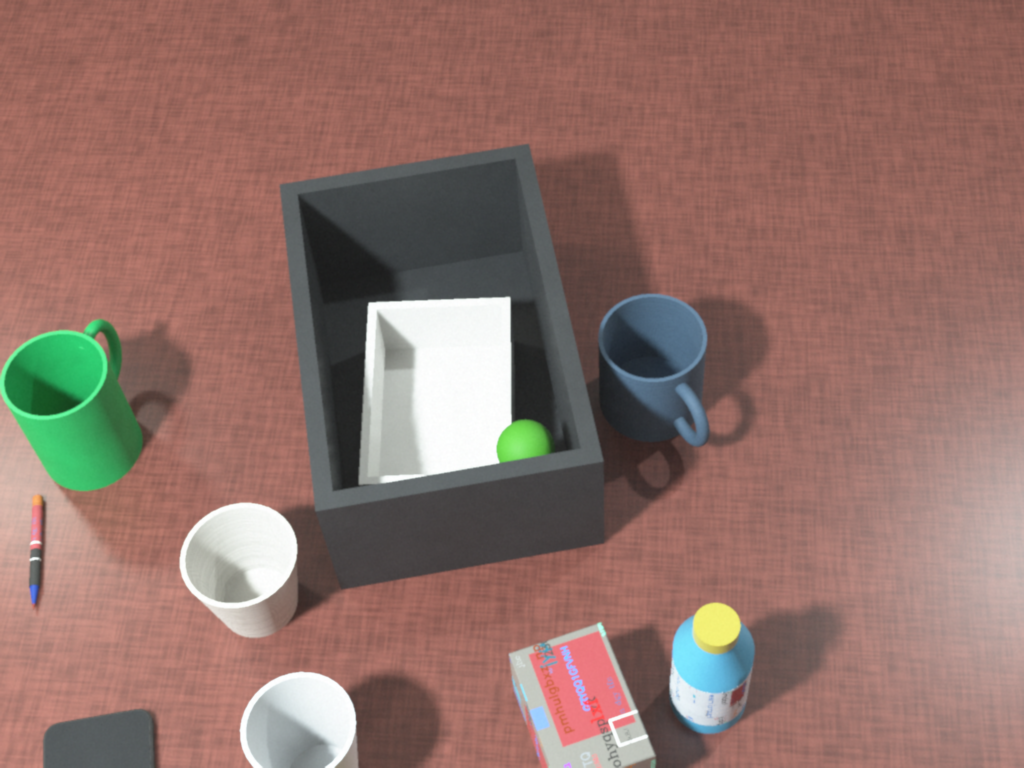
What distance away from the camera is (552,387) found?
49.18 inches

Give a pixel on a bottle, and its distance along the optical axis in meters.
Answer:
[711,669], 1.010 meters

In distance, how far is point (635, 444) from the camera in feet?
4.00

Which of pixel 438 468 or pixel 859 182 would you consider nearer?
pixel 438 468

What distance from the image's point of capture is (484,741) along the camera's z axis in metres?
1.09

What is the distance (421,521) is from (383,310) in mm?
207

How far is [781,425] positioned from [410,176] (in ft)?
1.15

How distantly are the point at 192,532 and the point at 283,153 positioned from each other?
0.43 metres

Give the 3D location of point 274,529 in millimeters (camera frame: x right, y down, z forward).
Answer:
(-172, 105, 1127)

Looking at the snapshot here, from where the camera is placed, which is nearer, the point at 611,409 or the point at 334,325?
the point at 611,409

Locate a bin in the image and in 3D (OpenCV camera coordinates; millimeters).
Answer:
(435, 387), at (-61, 3, 1252)

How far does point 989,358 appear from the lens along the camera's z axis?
124.5 centimetres

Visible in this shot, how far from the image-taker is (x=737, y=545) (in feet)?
3.82

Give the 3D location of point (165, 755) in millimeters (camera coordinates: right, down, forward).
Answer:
(-244, 262, 1098)

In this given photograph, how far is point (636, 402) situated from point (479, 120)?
14.66 inches

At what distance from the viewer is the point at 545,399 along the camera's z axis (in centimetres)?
124.3

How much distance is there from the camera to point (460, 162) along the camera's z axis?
1.23 metres

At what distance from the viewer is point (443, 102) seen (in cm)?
143.4

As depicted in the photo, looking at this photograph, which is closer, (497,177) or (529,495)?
(529,495)
